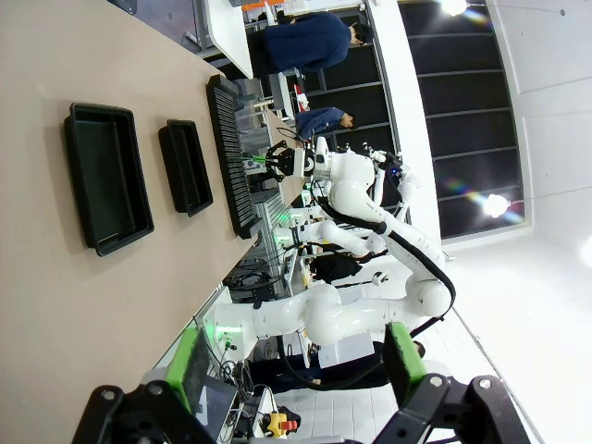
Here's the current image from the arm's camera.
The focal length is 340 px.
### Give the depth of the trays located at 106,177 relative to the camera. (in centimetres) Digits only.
41

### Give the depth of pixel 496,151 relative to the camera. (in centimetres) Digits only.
455

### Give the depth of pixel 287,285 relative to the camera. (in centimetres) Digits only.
218

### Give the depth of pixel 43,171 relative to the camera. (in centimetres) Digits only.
29

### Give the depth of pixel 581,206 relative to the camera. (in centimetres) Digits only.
316

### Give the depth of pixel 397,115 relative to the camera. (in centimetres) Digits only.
465

